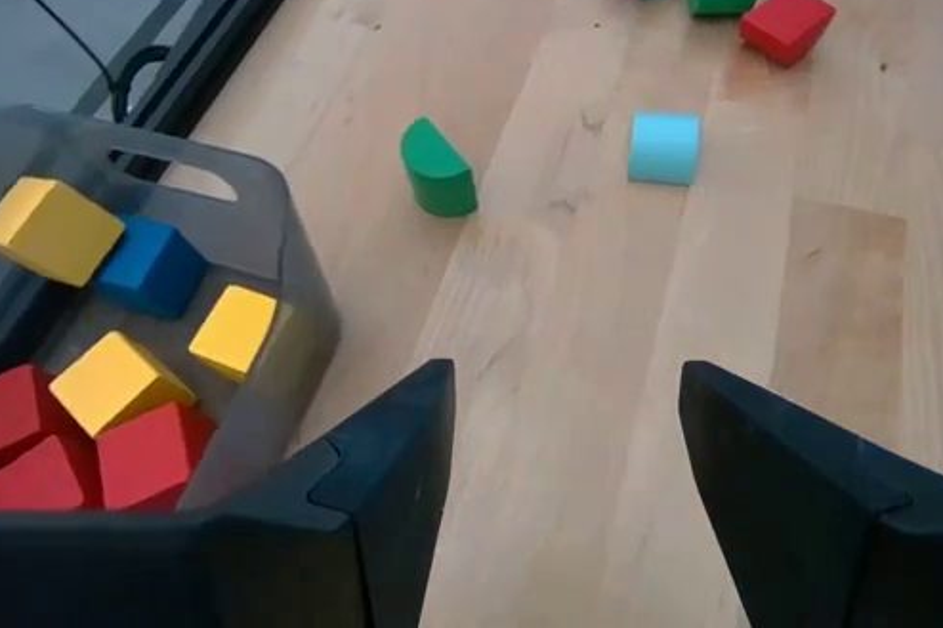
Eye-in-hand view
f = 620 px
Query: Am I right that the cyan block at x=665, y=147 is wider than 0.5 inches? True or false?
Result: True.
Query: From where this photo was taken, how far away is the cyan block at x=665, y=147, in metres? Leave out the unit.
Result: 0.278
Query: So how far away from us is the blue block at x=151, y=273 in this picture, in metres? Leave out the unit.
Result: 0.249
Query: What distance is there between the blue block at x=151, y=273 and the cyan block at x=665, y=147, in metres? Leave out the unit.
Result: 0.224
